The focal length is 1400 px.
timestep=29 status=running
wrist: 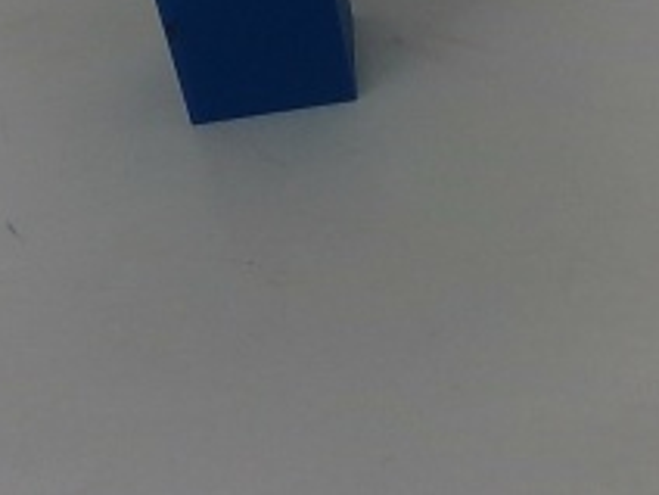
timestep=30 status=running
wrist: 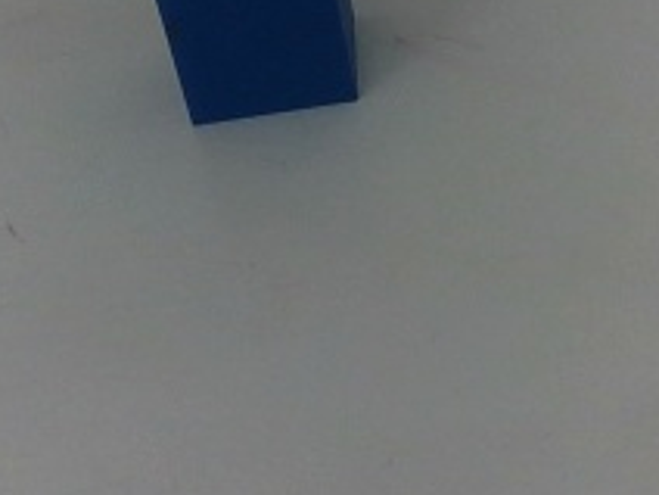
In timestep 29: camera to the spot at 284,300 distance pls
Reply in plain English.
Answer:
That's 14 in.
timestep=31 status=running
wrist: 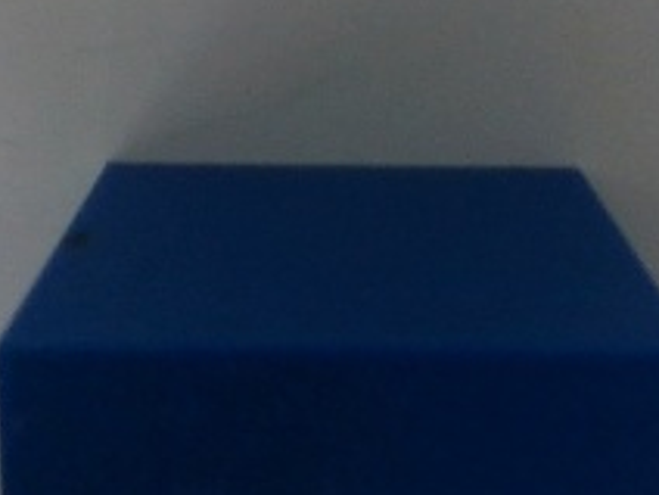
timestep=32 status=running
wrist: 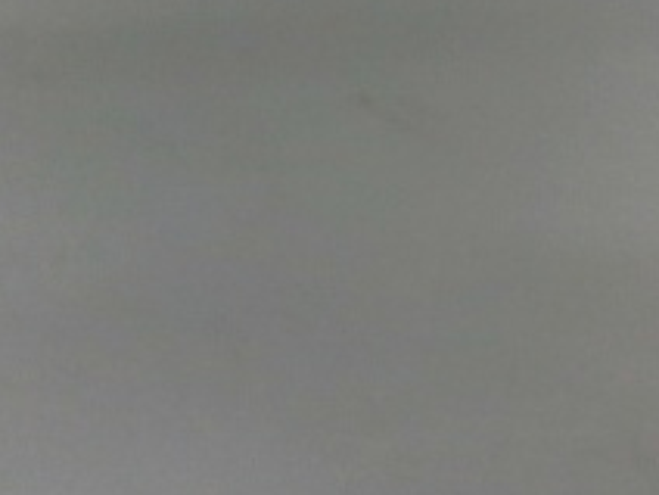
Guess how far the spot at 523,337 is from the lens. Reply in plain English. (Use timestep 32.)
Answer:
Roughly 15 in from the viewpoint.
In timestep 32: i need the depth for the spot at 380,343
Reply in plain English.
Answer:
Roughly 15 in.
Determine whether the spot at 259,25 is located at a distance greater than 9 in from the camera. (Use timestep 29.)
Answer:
Yes
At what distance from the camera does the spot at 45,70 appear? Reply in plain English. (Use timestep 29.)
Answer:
It's about 18 in away.
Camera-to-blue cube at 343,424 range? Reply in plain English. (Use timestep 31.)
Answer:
I'd say 4 in.
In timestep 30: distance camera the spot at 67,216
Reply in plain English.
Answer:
Roughly 16 in from the viewpoint.
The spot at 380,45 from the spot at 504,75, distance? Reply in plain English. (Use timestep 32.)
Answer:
They're about 2 in apart.
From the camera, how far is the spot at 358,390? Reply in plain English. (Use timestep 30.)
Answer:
That's 13 in.
